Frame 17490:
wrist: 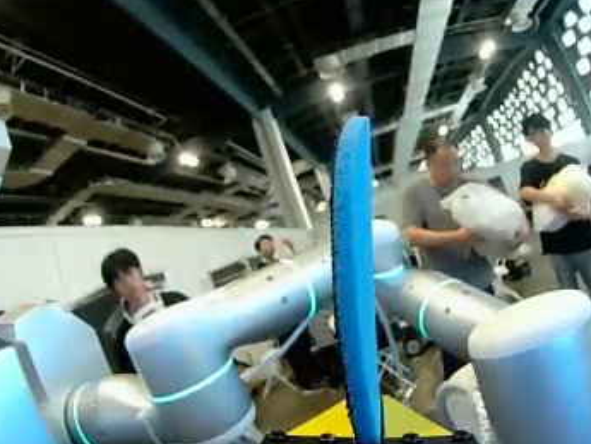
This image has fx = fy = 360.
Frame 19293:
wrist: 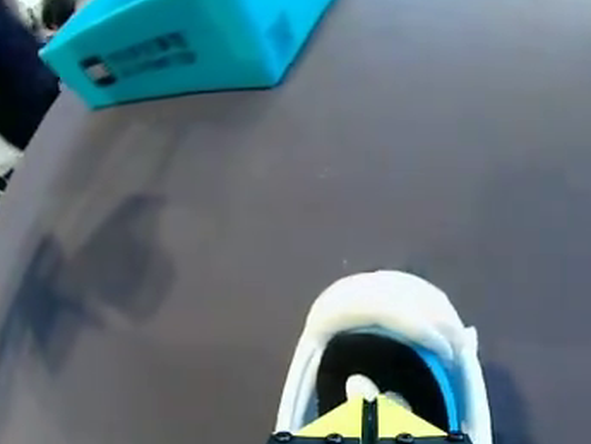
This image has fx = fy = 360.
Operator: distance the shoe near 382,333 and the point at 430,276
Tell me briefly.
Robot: Somewhere around 0.13 m.
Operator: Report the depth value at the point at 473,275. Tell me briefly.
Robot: The camera is 0.21 m from the point at 473,275.
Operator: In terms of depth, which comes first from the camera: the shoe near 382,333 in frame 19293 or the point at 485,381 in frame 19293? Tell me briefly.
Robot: That would be the shoe near 382,333 in frame 19293.
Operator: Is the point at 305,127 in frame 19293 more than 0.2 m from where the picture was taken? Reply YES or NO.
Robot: YES
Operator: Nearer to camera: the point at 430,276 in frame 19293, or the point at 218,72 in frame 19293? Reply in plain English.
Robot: The point at 430,276 in frame 19293, by the look of it.
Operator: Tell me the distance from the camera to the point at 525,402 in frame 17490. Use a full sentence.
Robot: The camera is 0.16 m from the point at 525,402 in frame 17490.
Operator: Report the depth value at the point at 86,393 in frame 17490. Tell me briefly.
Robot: 0.43 m, roughly.
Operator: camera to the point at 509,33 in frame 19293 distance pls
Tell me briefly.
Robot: The depth is 0.30 m.
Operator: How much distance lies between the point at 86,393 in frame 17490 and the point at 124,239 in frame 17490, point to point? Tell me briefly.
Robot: Best guess: 3.85 m.
